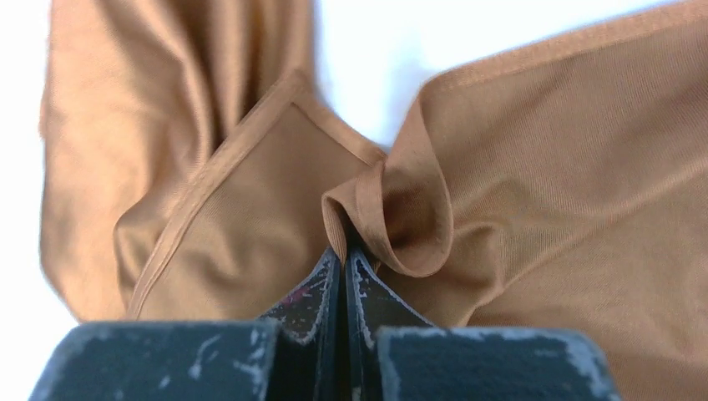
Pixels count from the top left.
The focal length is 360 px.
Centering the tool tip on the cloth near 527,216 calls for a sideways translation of 0.069 meters right.
